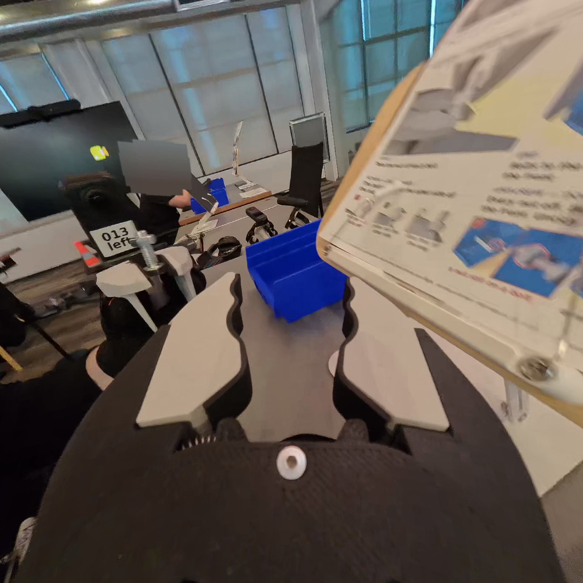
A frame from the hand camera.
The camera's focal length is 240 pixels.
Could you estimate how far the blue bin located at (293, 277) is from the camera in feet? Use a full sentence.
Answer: In camera coordinates, the blue bin located at (293, 277) has a depth of 1.3 feet.
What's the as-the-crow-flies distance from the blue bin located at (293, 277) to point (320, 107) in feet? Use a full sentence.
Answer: The actual distance between the blue bin located at (293, 277) and point (320, 107) is close to 17.9 feet.
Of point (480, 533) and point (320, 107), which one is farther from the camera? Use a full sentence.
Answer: Of point (320, 107) and point (480, 533), the more distant from the viewpoint is point (320, 107).
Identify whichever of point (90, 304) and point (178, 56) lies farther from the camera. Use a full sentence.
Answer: Comparing how far point (90, 304) and point (178, 56) are from the camera, the farther is point (178, 56).
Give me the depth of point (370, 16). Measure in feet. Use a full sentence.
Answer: By my estimate, point (370, 16) is 13.7 feet from the camera.
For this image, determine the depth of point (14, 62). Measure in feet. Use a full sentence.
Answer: Seen from the camera, point (14, 62) lies at a depth of 10.8 feet.
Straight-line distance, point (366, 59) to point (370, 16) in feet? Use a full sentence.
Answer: The direct distance between point (366, 59) and point (370, 16) works out to 1.8 feet.
